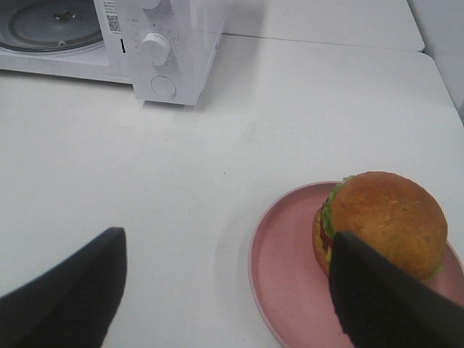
Compute the distance between the fingertips and the burger at <380, 225>. Reply in plain English.
Roughly 202 millimetres.
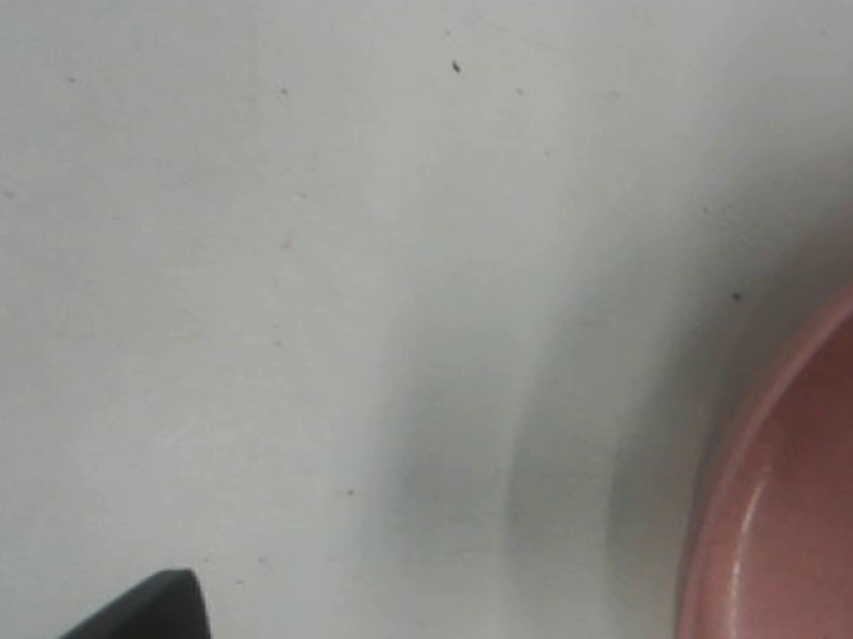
Compute the distance between the fingertips and the pink plate at <796, 582>. Reply in plain English.
Roughly 107 millimetres.
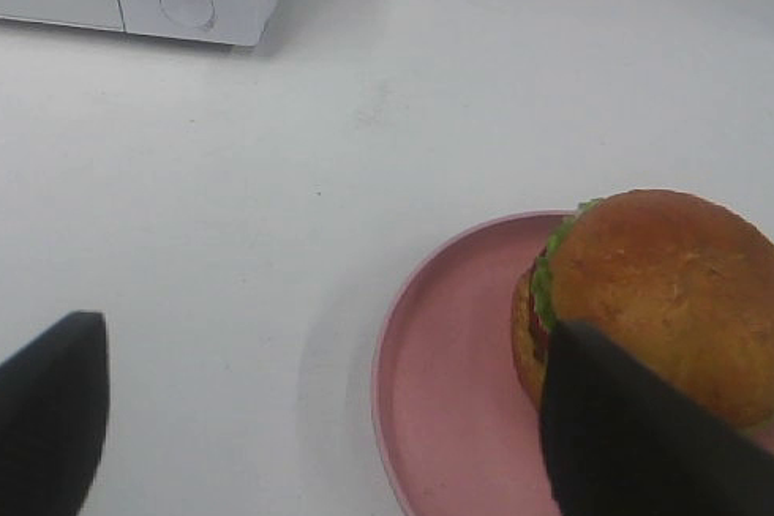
Compute the distance between the fingertips and the round pink plate at <452, 401>. Reply in plain English.
Roughly 269 millimetres.
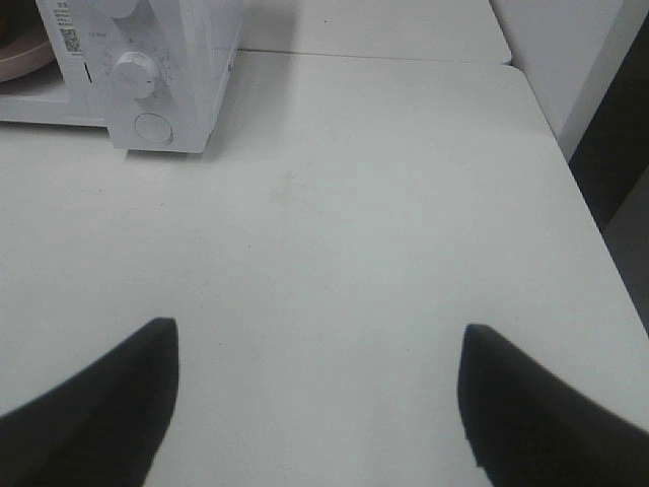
Compute the distance between the fingertips and the microwave at <172, 61>. Reply in plain English.
Roughly 397 millimetres.
